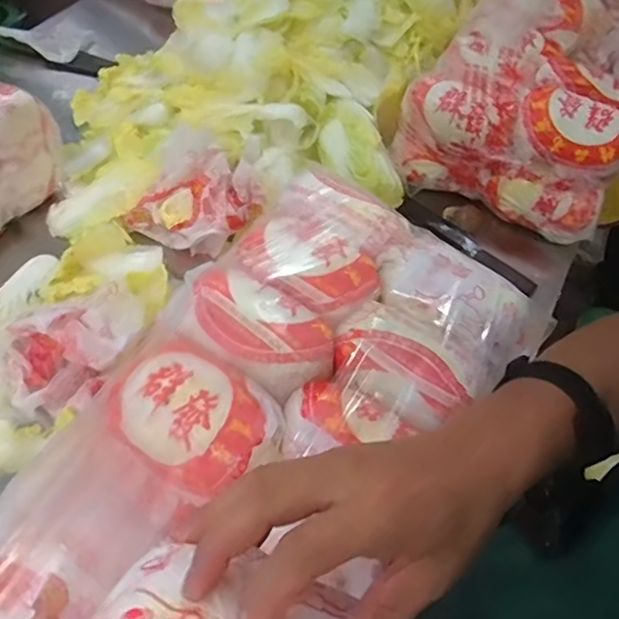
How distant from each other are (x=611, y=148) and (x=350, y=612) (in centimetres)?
70.6

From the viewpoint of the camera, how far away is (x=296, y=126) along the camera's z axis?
2.832ft

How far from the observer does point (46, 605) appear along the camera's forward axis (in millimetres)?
533

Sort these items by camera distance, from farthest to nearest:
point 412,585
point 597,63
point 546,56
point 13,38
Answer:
point 13,38, point 597,63, point 546,56, point 412,585

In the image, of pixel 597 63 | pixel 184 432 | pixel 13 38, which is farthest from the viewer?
pixel 13 38

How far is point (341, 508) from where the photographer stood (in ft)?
0.81

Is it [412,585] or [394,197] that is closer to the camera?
[412,585]

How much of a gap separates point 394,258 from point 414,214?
0.860 ft

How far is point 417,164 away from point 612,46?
1.491ft

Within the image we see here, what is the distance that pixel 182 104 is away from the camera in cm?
90.6

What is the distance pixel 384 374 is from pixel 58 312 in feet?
1.32

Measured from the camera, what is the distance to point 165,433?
1.700 ft

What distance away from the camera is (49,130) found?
2.768ft

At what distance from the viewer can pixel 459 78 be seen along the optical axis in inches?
31.72

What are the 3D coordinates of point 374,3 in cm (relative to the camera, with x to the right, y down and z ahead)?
(11.3, -53.6, 95.2)

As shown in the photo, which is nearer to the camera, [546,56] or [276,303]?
[276,303]

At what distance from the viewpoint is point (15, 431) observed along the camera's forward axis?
69.3cm

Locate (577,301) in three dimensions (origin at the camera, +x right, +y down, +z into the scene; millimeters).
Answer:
(792, -23, 1649)

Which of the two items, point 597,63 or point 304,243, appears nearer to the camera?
point 304,243

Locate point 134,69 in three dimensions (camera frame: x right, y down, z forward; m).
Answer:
(-0.315, -0.432, 0.998)

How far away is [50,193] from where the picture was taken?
2.897 feet

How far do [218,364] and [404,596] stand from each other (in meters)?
0.35

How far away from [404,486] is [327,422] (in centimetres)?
27.0
